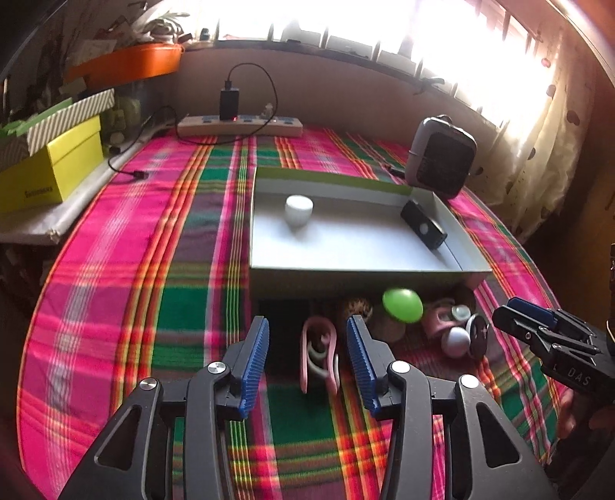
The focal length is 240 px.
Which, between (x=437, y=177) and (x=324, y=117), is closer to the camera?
(x=437, y=177)

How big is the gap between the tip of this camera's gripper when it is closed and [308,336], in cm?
2.0

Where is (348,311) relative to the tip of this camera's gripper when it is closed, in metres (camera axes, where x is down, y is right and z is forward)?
(-0.003, 0.026, 0.018)

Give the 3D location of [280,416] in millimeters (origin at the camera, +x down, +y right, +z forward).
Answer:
(91, -16, 118)

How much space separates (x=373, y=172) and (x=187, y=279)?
1.114 ft

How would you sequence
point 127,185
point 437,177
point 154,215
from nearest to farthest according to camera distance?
point 154,215, point 127,185, point 437,177

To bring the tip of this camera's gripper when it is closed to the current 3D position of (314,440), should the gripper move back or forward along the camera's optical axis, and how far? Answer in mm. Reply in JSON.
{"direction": "back", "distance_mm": 20}

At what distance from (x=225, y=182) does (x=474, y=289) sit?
32.1cm

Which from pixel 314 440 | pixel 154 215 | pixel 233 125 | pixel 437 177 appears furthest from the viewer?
pixel 233 125

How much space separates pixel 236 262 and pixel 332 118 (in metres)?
0.537

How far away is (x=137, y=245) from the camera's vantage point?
180mm

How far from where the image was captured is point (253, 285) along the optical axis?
6.13 inches

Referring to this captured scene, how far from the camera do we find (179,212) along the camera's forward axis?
8.65 inches

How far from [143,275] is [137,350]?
6.6 centimetres

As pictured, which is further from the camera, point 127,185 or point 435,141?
point 435,141

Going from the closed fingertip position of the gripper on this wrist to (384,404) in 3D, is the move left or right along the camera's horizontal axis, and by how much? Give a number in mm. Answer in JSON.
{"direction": "right", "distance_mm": 25}

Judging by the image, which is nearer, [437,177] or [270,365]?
[270,365]

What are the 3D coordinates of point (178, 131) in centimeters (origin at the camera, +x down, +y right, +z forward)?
(-25.7, -25.6, 36.7)

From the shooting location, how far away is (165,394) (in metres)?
0.062

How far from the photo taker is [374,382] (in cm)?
7.1

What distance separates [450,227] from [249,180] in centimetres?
26.2

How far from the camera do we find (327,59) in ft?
1.416

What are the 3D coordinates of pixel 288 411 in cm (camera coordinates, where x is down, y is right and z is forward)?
(8.9, -1.1, 12.1)

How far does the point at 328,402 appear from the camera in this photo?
0.129 meters

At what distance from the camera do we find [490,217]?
0.403 m

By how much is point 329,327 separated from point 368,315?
0.027 m

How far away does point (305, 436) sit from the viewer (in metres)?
0.112
